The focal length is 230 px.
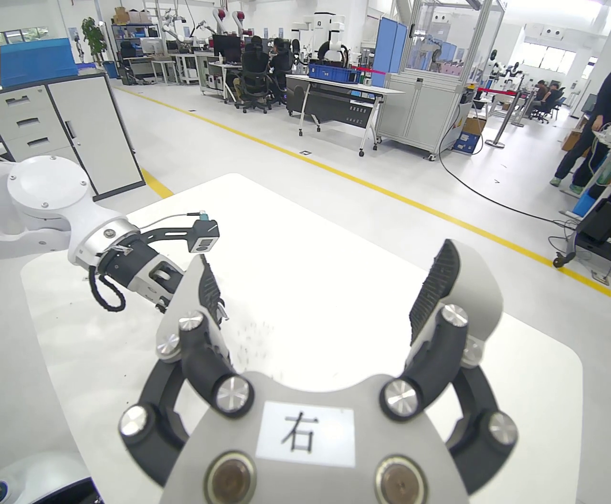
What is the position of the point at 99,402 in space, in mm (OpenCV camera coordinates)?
(-306, 235, 290)

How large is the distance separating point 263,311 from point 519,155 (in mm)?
4383

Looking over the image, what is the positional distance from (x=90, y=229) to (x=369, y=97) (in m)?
3.12

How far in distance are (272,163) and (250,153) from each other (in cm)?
40.6

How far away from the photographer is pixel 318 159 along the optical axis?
272.9cm

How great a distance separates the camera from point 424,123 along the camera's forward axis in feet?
9.05

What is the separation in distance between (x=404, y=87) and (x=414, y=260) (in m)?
2.35

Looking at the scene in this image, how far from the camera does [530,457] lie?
0.844ft

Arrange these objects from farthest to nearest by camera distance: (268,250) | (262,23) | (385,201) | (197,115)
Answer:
(262,23) → (197,115) → (385,201) → (268,250)

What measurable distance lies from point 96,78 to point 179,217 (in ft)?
6.04

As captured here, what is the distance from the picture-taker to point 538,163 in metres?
2.99

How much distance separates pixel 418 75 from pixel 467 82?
534 mm

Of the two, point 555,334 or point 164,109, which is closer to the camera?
point 555,334

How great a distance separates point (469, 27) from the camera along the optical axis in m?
2.20

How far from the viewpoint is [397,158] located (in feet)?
9.28

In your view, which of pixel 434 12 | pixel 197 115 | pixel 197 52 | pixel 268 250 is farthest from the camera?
pixel 197 52

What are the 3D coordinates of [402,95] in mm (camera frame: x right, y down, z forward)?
(1136, -1786, 2760)

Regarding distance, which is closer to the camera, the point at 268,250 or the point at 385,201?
the point at 268,250

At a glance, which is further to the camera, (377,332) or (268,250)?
(268,250)

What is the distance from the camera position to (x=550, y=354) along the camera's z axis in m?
0.36

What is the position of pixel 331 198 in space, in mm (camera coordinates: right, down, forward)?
(201, -375, 2086)

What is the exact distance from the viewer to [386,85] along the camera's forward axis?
2821 mm

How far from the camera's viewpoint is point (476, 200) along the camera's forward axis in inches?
86.03
